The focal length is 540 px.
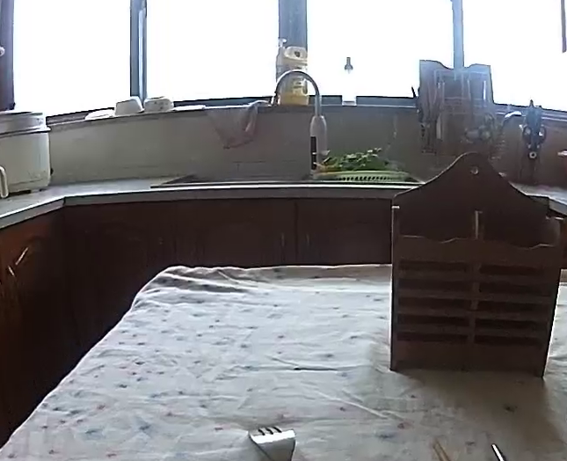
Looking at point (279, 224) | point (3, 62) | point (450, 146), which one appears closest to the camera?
point (279, 224)

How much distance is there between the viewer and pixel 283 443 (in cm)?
31.7

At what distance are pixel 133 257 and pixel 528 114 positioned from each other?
1.387m

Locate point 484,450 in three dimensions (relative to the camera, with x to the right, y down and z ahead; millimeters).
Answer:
(133, 140, 316)

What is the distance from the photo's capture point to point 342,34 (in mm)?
2132

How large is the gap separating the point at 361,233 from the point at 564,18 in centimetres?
125.9

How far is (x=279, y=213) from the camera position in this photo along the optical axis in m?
1.511

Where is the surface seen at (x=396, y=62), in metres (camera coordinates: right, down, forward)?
(0.446, -0.697, 2.119)

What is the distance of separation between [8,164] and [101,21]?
858 millimetres

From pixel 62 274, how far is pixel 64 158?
30.76 inches

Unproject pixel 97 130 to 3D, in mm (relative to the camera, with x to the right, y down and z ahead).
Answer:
(-760, -431, 2130)

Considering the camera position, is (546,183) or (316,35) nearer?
(546,183)

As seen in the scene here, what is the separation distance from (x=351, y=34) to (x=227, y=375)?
1954 mm

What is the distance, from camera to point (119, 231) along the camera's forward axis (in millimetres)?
1569

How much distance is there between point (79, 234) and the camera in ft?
5.190

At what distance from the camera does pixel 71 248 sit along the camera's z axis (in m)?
1.592

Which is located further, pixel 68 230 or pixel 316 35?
pixel 316 35

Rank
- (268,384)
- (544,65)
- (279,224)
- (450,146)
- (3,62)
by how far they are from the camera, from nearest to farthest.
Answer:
(268,384), (279,224), (450,146), (544,65), (3,62)

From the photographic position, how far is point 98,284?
1607 millimetres

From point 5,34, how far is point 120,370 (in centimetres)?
237.2

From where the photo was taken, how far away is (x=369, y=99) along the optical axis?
2031 millimetres

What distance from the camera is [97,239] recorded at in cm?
158.0

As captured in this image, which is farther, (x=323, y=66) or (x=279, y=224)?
(x=323, y=66)
